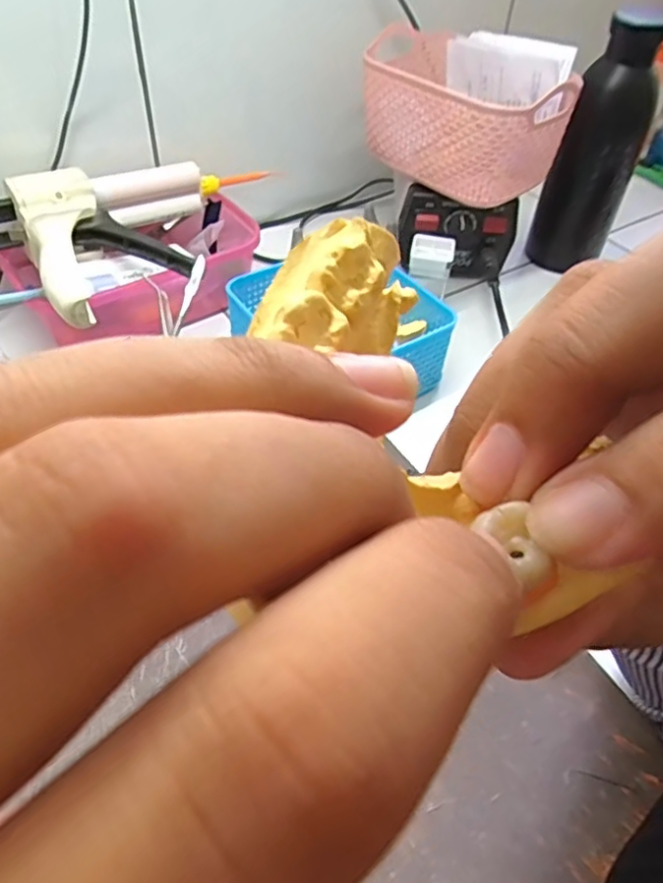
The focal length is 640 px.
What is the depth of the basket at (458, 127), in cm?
52.3
